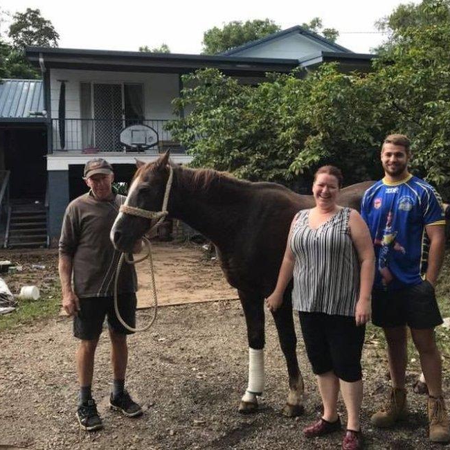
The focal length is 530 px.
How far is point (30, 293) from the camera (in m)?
7.984
